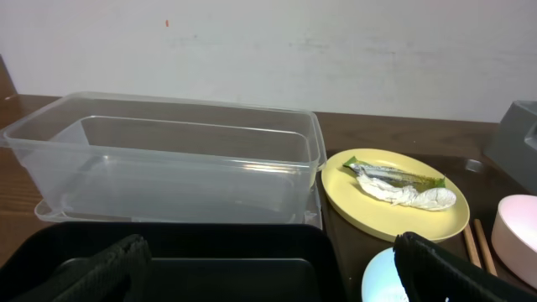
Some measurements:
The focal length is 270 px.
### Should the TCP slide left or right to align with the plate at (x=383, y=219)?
Right

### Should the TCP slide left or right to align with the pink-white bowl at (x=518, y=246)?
Right

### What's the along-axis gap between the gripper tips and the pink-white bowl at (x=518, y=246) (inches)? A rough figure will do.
5 inches

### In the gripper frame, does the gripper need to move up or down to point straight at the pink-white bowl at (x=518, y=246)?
Down

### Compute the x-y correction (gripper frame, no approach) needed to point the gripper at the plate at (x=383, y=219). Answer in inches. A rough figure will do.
5 inches to the right, 6 inches down

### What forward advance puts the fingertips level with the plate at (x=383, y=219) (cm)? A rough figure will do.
19 centimeters

